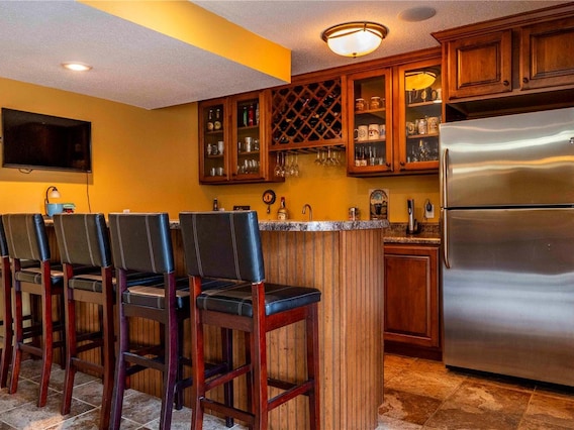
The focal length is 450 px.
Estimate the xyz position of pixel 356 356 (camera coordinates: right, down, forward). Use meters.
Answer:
(0.33, 0.67, 2.13)

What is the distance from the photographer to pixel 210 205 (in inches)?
199

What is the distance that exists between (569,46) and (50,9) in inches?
117

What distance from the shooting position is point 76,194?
3861 millimetres

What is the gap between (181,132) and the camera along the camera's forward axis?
4.92 meters

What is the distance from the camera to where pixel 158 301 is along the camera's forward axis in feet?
6.62

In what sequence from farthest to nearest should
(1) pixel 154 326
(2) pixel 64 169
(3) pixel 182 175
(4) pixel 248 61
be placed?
(3) pixel 182 175 → (2) pixel 64 169 → (4) pixel 248 61 → (1) pixel 154 326

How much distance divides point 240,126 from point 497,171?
8.18 feet

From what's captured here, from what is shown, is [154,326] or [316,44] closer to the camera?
[154,326]

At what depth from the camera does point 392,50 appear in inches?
140

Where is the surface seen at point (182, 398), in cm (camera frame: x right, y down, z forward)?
(-60, 105, 255)

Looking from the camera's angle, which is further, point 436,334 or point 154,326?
point 436,334

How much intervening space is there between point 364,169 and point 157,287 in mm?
2226

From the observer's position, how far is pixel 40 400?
8.32ft

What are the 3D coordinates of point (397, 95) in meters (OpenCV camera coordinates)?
(0.90, -0.98, 3.68)

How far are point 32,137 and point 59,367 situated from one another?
1.79m

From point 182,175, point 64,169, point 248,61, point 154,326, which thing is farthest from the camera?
point 182,175

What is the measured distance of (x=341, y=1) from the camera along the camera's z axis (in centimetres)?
269

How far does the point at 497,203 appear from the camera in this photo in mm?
2875

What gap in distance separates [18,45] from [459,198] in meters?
2.95

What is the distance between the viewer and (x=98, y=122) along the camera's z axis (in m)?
4.06

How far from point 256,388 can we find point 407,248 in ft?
6.49

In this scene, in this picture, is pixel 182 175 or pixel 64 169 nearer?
pixel 64 169
